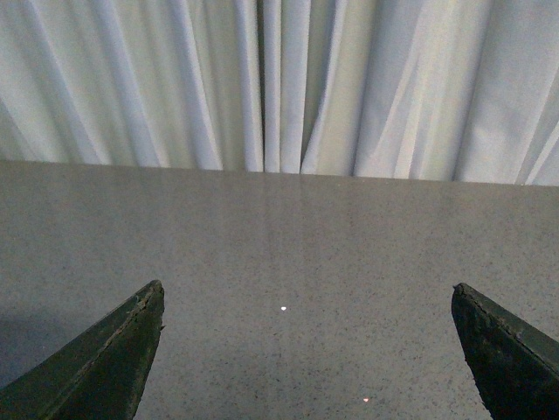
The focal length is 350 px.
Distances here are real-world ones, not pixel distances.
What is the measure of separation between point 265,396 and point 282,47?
49.7cm

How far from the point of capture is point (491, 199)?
1.919 ft

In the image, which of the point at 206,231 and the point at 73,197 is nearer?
the point at 206,231

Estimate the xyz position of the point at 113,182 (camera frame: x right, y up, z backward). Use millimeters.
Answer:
(-322, 62, -674)

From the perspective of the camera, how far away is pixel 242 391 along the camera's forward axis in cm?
31.2

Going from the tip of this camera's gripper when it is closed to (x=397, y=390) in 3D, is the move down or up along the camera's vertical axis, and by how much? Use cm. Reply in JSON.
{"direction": "down", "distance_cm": 13.5}

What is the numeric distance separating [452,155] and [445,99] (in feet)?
0.350

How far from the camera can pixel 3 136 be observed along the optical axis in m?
0.748

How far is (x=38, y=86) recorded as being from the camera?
2.274ft

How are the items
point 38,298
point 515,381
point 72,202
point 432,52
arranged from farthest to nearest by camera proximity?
1. point 72,202
2. point 432,52
3. point 38,298
4. point 515,381

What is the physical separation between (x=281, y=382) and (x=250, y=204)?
326mm

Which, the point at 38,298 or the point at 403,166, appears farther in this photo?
the point at 403,166

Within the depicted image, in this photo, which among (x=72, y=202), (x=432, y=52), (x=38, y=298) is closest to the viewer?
(x=38, y=298)

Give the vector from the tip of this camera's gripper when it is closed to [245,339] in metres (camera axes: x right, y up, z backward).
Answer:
(-0.043, -0.107, -0.259)

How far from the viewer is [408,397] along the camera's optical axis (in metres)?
0.303

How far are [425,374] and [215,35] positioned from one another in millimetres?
582

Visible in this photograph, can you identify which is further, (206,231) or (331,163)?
(331,163)

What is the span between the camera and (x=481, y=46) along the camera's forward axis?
52.7 centimetres

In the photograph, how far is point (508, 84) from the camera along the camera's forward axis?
52.0cm

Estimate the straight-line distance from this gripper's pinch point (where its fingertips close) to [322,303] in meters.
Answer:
0.312

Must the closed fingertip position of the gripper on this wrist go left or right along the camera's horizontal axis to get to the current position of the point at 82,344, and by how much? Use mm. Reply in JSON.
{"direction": "left", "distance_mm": 49}

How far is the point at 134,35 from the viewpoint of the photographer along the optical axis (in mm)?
598

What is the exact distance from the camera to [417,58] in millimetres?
512

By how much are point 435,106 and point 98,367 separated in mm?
628

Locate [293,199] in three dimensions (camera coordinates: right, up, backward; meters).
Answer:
(0.024, 0.025, -0.601)

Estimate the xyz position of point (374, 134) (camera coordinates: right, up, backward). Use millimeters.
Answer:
(164, 139, -602)

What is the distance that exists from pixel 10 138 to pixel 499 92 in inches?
37.35
